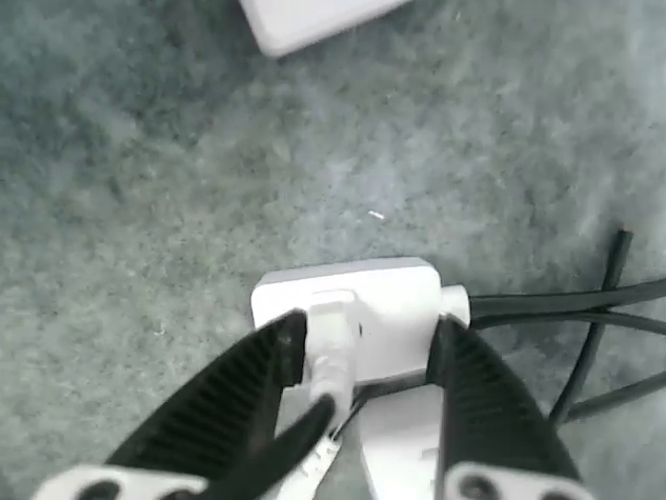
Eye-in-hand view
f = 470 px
the point at (653, 64) z-depth ... 12 centimetres
the point at (623, 477) z-depth ... 17 centimetres
camera range to the point at (487, 175) ... 13 centimetres
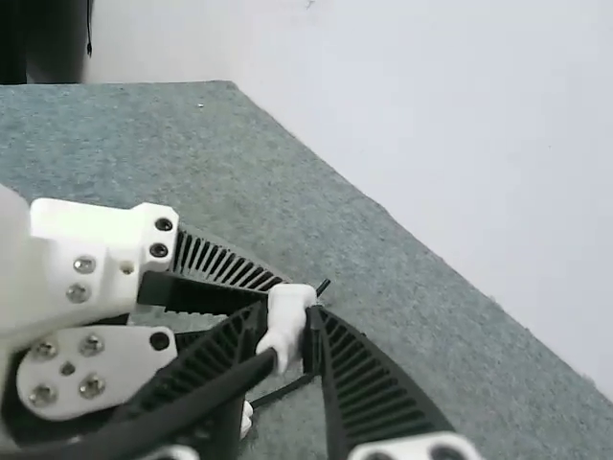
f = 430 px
the white plug at (285, 309) z-depth ... 12 centimetres
the point at (296, 216) z-depth ... 52 centimetres
camera range to the point at (250, 46) ... 70 centimetres
